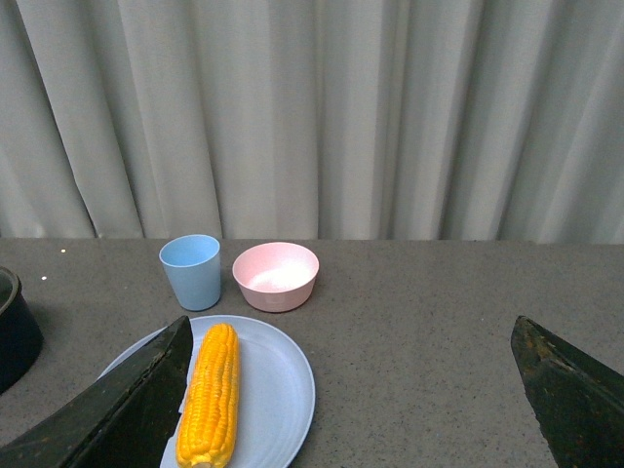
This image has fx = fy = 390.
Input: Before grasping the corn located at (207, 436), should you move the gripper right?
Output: no
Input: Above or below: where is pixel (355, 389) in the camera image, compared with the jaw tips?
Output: below
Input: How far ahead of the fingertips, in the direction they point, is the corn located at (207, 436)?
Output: around 0.116 m
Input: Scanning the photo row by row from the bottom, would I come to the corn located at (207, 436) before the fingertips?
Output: yes
